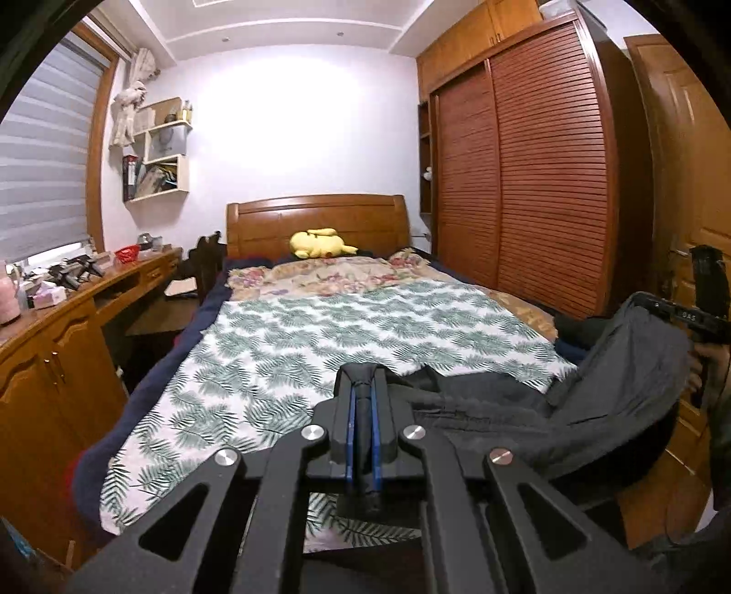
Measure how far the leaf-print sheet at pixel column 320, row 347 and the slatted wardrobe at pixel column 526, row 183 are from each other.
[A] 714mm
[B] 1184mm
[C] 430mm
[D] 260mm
[B] 1184mm
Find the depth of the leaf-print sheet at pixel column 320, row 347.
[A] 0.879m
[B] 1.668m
[A] 0.879m
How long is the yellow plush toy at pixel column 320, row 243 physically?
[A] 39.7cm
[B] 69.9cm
[A] 39.7cm
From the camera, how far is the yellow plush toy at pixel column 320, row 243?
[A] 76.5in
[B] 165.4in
[A] 76.5in
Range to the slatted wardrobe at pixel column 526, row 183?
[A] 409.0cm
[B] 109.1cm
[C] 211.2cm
[B] 109.1cm
